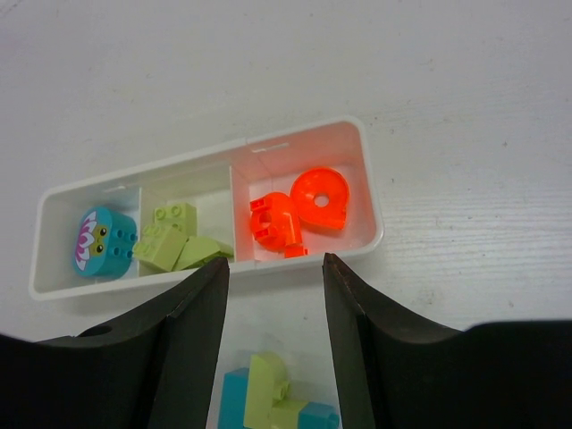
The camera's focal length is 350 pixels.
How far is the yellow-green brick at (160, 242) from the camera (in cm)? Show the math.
Actual size ≈ 3.3 cm
Edges: (149, 265), (169, 226)
Apparent size = √((169 - 149)² + (265 - 226)²) = 44 px
Depth = focal length × actual size / apparent size = 350 × 3.3 / 44 = 26.2 cm
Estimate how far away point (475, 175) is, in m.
0.269
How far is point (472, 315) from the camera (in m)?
0.245
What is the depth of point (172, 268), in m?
0.278
